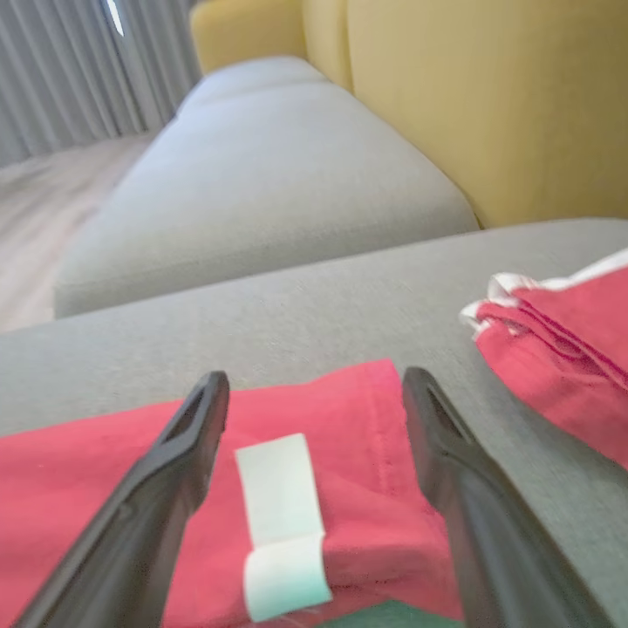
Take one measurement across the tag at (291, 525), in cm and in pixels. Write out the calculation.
True span ≈ 2.4 cm
Endpoints: (249, 530), (321, 523)
Apparent span = √((321 − 249)² + (530 − 523)²) = 72 px
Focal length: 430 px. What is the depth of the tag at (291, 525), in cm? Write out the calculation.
Depth = focal length × true span / apparent span = 430 × 2.4 / 72 = 14.3 cm
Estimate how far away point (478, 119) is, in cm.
52.1
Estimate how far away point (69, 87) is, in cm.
303.7
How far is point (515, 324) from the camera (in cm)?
19.8
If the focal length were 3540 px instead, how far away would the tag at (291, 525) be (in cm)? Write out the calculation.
Depth = focal length × true span / apparent span = 3540 × 2.4 / 72 = 118.0 cm
